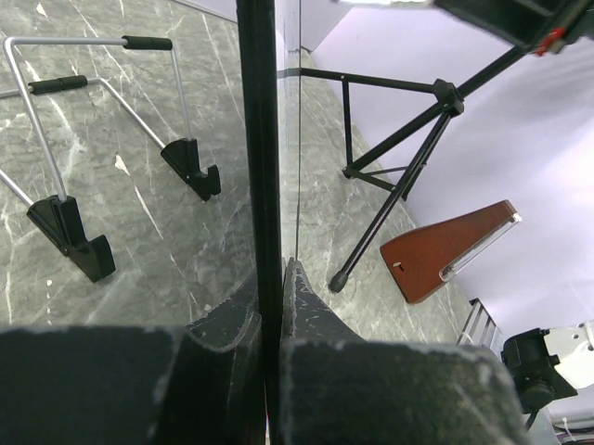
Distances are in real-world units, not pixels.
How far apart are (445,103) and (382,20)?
399mm

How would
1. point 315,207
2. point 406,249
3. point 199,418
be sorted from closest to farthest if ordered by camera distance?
1. point 199,418
2. point 315,207
3. point 406,249

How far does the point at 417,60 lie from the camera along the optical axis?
0.777 m

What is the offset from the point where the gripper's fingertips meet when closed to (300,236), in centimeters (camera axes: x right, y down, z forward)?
(1.2, -0.2, 33.4)

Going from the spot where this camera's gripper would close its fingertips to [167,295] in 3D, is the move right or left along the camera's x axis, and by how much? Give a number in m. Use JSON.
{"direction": "left", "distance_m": 0.105}

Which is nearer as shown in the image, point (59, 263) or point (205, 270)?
point (59, 263)

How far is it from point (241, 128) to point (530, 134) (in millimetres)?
553

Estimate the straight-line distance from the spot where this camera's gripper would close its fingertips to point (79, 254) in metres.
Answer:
0.193

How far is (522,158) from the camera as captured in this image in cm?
70.3

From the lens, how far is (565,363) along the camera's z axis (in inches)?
17.67

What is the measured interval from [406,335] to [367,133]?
506 millimetres

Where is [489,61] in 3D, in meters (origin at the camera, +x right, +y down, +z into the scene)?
(0.380, -0.320, 0.704)

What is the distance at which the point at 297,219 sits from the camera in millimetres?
486

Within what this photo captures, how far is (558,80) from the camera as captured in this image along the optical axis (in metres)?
0.646

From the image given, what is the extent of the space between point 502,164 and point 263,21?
2.581 ft

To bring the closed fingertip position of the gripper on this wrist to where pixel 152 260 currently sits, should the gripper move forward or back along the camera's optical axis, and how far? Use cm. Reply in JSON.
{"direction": "forward", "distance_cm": 17.2}

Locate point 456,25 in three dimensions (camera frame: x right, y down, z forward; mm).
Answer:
(323, -402, 723)

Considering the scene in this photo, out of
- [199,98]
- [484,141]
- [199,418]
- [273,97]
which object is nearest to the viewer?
[199,418]

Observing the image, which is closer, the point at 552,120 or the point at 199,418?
the point at 199,418

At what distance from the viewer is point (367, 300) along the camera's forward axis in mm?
515

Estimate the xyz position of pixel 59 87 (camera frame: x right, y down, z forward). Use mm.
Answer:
(-223, -130, 339)

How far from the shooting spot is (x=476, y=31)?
0.706 m

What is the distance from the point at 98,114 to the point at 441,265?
0.494 m

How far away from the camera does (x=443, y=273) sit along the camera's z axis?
0.557 metres

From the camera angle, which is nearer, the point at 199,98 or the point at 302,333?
the point at 302,333

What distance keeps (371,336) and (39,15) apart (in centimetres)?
52.8

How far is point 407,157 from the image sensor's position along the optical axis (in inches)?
32.64
